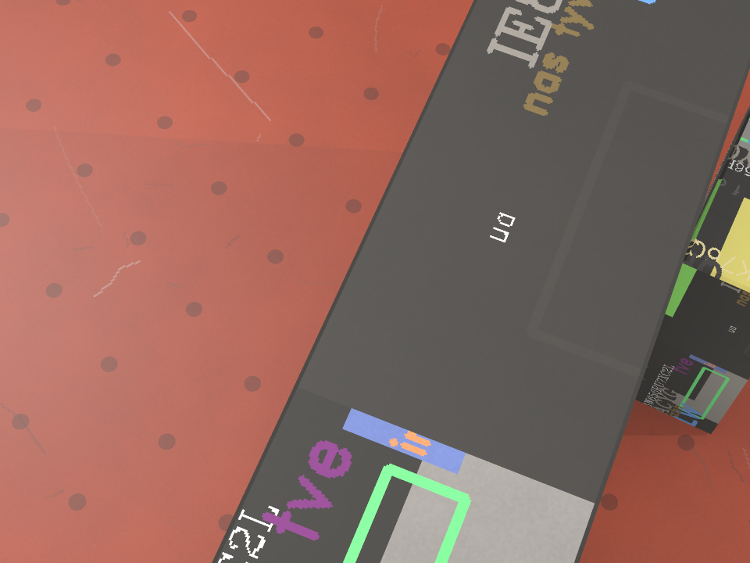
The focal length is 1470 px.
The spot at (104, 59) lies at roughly 47.3cm from the camera.
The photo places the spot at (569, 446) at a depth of 25.0cm.
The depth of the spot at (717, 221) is 36.0cm.
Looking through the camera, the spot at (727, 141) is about 46.9cm away.
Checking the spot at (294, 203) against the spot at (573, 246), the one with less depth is the spot at (573, 246).
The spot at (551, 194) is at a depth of 27.2cm.
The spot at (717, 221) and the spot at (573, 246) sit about 10.4cm from each other.
